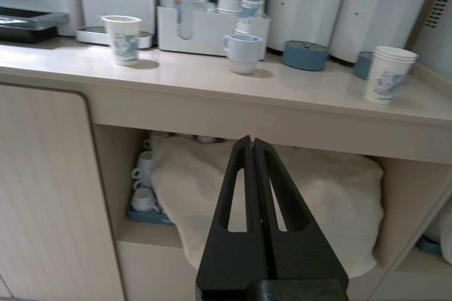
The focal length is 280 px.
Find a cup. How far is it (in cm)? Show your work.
Pixel: (387, 74)
Edge pixels: (368, 71), (403, 79)
Apparent size = √((403 − 368)² + (79 − 71)²) = 36 px
Real size ≈ 6.7 cm
Depth = focal length × real size ÷ apparent size = 280 × 6.7 ÷ 36 = 52.1 cm
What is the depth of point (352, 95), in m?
0.609
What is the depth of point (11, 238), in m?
0.812
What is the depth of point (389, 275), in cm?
85.5
